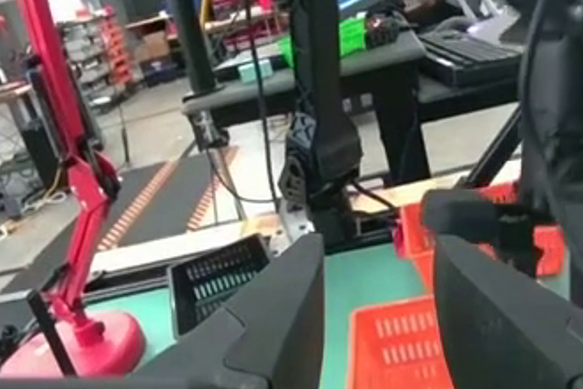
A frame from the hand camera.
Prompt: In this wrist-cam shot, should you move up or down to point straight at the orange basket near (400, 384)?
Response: Down.

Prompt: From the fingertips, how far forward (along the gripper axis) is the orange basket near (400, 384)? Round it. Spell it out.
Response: Twenty-six centimetres.

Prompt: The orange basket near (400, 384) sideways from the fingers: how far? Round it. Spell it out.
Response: Four centimetres right.

